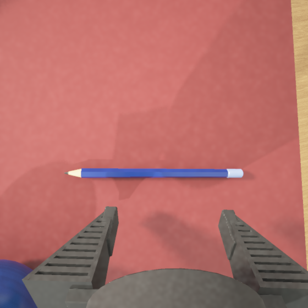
**Question:** What's the straight distance from the point at (x=9, y=151) over to the pencil near (x=155, y=173)?
**Answer:** 3.9 inches

**Question:** The point at (x=298, y=95) is how far from the camera?
**Answer:** 42.5 inches

**Question:** How far away does the pencil near (x=155, y=173) sit from the point where this was shot?
**Answer:** 6.0 inches

**Question:** Quick one: depth of the point at (x=271, y=188)?
**Answer:** 7.1 inches

**Question:** Now determine: the point at (x=61, y=203) or the point at (x=293, y=172), which is farther from the camera?
**Answer:** the point at (x=293, y=172)

**Question:** Which of the point at (x=301, y=141) and the point at (x=9, y=151) is the camera farther from?
**Answer:** the point at (x=301, y=141)

**Question:** Guess how far the point at (x=26, y=105) is from the lens.
**Answer:** 5.4 inches

